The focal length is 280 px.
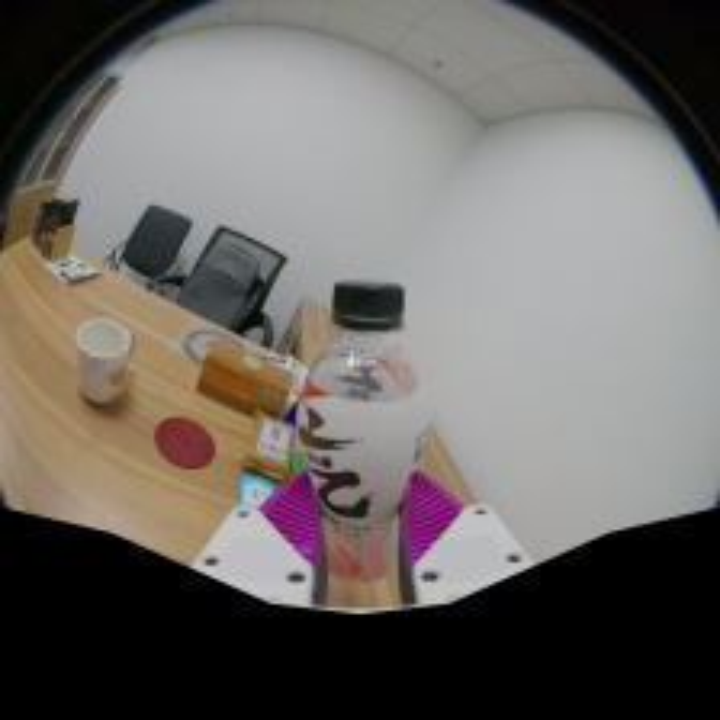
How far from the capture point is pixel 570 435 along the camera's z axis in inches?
19.47

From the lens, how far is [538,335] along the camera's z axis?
0.684 metres

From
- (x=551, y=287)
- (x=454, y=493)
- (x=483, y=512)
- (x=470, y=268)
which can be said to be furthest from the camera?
(x=470, y=268)

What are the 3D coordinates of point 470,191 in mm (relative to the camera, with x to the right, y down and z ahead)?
(622, -946, 1289)

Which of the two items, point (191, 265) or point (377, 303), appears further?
point (191, 265)

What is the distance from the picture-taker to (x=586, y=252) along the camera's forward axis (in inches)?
22.75

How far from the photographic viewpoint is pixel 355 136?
52.67 inches

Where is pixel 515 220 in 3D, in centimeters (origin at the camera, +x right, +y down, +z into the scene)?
(63.0, -56.4, 90.9)

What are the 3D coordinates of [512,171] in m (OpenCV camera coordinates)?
(0.757, -0.931, 1.001)

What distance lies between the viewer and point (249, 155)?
1.249 metres

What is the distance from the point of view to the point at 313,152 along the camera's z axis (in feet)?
4.389

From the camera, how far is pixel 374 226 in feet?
5.329

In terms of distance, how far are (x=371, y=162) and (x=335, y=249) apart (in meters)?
0.623

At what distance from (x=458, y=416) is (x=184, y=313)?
2.754 ft

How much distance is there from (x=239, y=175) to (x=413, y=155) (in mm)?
1104

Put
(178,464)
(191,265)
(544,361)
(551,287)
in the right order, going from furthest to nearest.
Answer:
(191,265), (551,287), (544,361), (178,464)

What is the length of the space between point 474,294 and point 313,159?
4.082 feet

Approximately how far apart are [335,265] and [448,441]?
4.168ft

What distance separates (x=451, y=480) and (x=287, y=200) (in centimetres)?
162.3

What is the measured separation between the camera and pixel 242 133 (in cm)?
115.9

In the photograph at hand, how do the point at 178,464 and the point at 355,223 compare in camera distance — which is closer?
the point at 178,464

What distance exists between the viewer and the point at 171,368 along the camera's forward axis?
16.40 inches

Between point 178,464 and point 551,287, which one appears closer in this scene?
point 178,464
